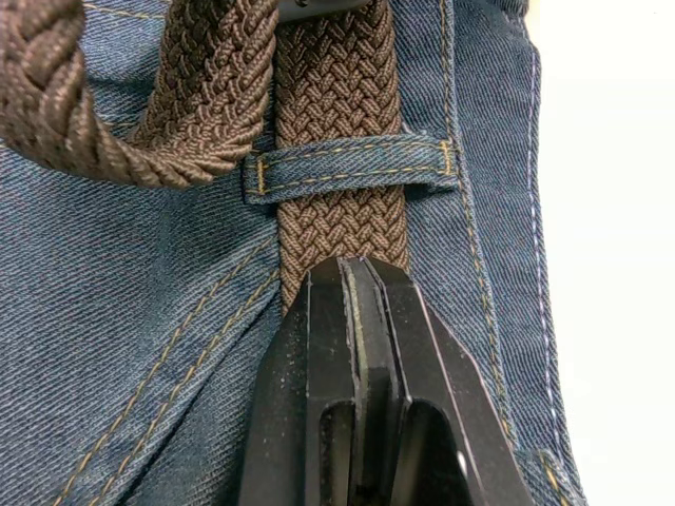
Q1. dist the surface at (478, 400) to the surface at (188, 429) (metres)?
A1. 0.060 metres

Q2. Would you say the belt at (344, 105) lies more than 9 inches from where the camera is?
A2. no

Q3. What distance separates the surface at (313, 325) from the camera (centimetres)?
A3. 6.5 centimetres

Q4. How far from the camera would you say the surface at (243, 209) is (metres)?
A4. 0.102 metres

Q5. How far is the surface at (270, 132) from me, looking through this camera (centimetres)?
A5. 10.6 centimetres

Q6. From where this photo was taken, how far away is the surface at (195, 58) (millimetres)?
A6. 76 millimetres

